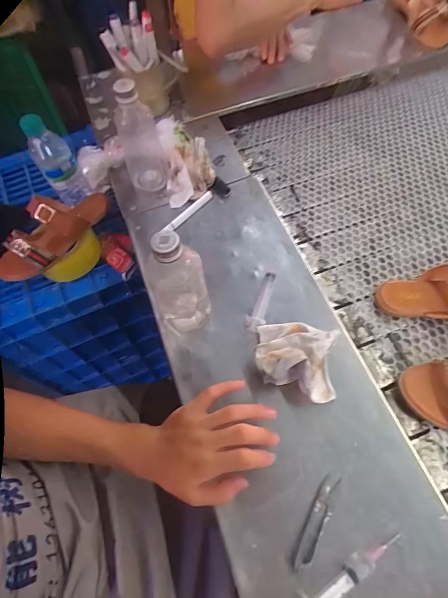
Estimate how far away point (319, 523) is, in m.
0.38
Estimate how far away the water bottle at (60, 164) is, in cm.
61.8
